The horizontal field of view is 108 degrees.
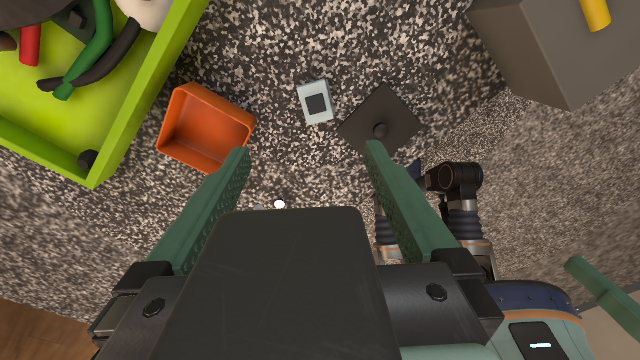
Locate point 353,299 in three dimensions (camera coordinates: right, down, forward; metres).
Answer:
(0.005, 0.017, 0.033)

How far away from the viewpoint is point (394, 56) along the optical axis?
0.34 metres

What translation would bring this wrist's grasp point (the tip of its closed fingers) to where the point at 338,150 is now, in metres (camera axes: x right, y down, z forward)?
(0.042, -0.034, 0.249)

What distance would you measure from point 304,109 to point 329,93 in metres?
0.04

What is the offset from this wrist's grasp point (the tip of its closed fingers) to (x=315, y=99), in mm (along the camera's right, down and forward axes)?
(2, -102, 184)

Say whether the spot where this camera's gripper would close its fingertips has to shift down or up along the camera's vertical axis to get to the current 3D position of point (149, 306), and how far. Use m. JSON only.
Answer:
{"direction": "down", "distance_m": 0.049}

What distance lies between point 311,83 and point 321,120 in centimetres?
5.7

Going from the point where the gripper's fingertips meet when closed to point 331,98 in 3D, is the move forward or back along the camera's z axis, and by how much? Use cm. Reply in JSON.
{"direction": "forward", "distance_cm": 19.7}

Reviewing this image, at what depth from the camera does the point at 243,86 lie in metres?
0.35

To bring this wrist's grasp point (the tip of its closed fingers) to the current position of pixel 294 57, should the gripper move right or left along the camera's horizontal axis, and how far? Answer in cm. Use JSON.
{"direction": "left", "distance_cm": 2.8}

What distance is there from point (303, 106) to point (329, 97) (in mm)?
43

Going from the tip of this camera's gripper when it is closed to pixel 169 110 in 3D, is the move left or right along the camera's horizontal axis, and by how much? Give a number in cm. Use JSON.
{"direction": "left", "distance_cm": 19.8}

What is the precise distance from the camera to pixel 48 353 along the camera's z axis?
1036mm

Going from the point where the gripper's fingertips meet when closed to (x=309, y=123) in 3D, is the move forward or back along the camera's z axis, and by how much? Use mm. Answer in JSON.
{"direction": "forward", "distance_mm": 207}

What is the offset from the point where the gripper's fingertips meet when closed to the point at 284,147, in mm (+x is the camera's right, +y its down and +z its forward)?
(-53, -38, 242)

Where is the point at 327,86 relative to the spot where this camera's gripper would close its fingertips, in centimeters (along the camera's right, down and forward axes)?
(2.0, -12.2, 18.7)

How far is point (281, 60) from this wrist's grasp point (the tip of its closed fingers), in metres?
0.23

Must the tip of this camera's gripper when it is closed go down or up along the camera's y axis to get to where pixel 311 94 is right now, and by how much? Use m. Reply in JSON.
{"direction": "up", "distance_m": 0.109}

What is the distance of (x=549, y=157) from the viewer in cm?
127.0

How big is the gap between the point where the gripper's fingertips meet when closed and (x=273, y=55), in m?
0.24
